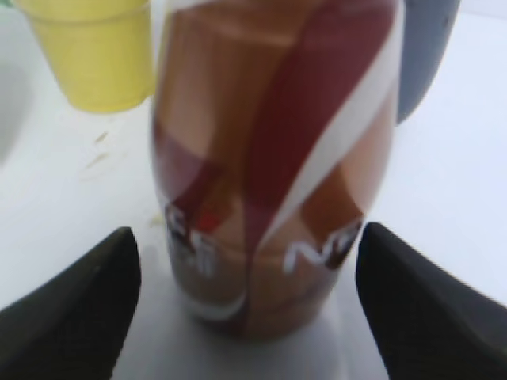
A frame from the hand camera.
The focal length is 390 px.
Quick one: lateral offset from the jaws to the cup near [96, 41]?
Left by 6.4 cm
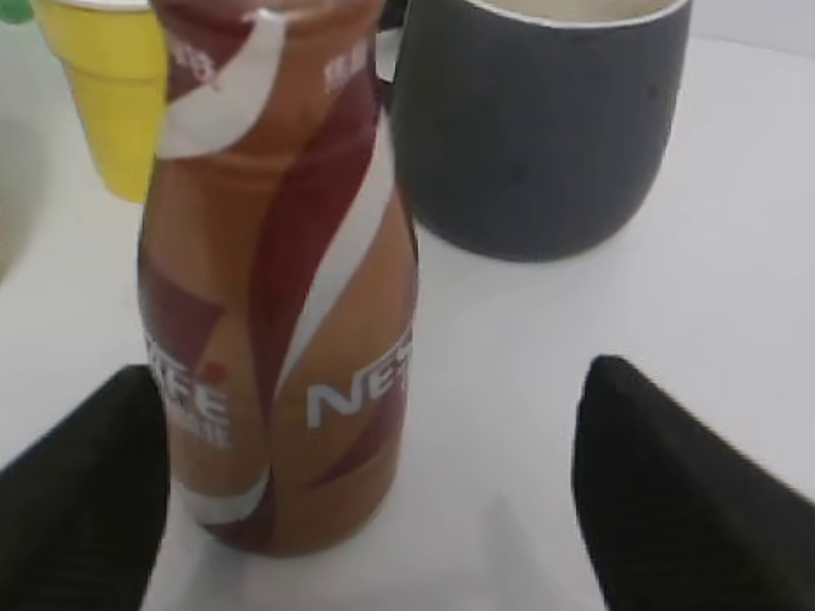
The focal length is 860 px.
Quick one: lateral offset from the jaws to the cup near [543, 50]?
Right by 4.6 cm
